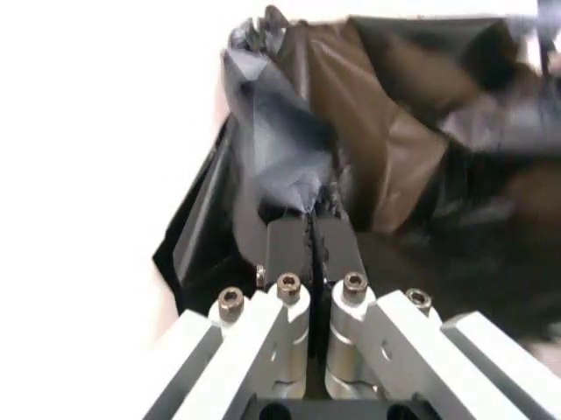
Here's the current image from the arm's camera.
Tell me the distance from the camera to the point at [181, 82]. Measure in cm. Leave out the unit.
30.3
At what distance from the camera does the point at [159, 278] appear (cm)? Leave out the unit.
28.2
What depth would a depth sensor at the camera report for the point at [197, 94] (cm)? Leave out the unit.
31.5
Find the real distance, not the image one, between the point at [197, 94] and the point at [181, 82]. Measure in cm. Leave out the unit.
2.0
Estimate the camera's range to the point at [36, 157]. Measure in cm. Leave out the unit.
22.4
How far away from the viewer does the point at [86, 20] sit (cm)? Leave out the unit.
24.9
